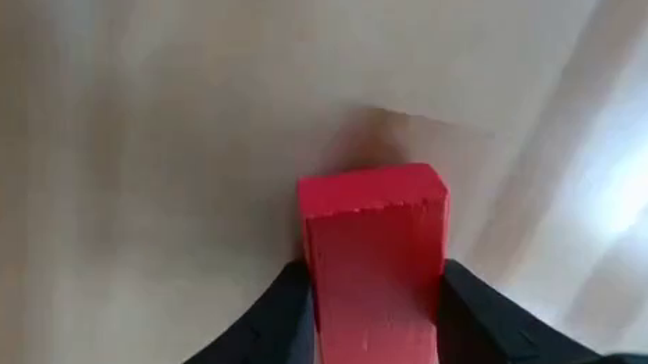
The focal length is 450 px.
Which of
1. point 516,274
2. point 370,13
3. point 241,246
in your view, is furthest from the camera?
point 516,274

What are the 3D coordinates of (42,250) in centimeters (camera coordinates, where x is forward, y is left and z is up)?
(9.7, 6.1, -1.5)

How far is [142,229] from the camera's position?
99 mm

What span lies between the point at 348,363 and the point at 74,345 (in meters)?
0.070

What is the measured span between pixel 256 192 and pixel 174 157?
19 mm

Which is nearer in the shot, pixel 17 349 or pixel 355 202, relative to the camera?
pixel 355 202

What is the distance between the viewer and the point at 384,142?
0.327 feet

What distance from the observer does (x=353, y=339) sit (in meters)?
0.100

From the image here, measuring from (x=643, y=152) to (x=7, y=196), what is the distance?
0.484 ft

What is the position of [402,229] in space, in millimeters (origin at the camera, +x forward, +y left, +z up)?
(89, -15, -10)

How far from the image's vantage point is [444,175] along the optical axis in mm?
107

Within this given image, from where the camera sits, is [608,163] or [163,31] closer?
[163,31]

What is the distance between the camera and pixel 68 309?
10.6 cm

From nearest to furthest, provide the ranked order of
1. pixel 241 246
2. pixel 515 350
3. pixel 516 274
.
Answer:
1. pixel 515 350
2. pixel 241 246
3. pixel 516 274

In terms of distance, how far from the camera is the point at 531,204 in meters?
0.117

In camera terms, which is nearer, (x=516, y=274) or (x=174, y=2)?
(x=174, y=2)

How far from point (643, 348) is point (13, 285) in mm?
205

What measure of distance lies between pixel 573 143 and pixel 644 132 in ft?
0.064

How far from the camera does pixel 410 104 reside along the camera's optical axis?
9.6 cm

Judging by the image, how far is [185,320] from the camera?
4.53 inches

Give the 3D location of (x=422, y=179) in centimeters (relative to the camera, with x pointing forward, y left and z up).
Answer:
(9.2, -2.0, 0.0)

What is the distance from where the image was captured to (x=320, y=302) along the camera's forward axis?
0.094m

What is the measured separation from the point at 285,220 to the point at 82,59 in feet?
0.170
